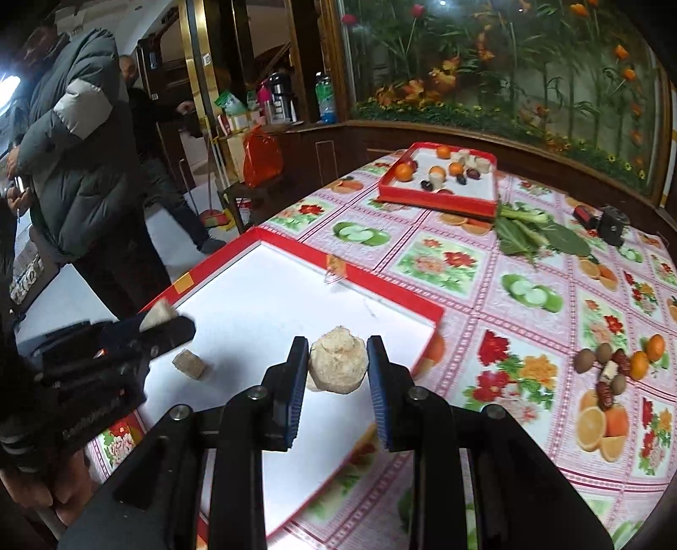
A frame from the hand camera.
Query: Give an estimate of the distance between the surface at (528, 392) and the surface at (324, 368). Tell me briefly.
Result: Best guess: 0.187 meters.
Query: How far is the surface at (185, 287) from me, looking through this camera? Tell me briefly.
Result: Looks like 0.280 meters.
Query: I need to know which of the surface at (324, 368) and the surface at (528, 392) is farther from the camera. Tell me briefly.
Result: Probably the surface at (528, 392).
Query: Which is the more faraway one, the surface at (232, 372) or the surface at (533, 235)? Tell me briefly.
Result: The surface at (533, 235) is further.
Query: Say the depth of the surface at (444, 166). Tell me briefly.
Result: Depth: 0.510 meters.
